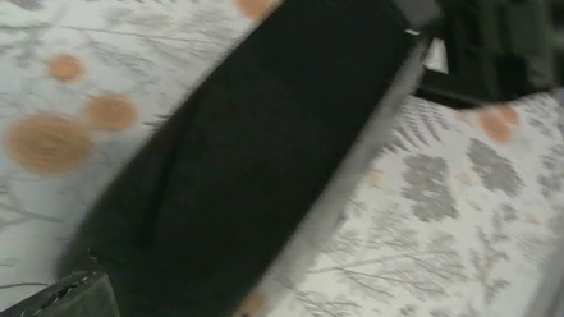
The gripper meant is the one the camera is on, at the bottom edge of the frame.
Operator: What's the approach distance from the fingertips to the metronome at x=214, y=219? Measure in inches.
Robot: 3.3 in.
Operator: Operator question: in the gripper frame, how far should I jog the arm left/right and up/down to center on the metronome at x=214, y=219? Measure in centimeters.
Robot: Left: 5.5 cm / down: 4.6 cm.
